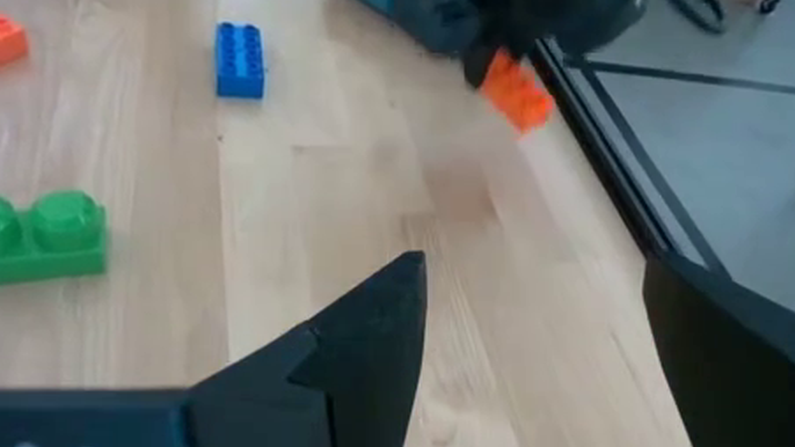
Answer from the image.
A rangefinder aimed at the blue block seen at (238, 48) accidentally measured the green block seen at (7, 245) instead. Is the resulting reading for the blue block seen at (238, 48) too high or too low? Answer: too low
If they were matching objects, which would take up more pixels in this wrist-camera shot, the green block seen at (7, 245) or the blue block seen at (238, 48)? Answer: the green block
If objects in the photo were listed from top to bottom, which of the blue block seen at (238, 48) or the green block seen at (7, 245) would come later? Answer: the green block
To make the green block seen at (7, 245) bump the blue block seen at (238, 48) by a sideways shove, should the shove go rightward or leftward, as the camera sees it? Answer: rightward
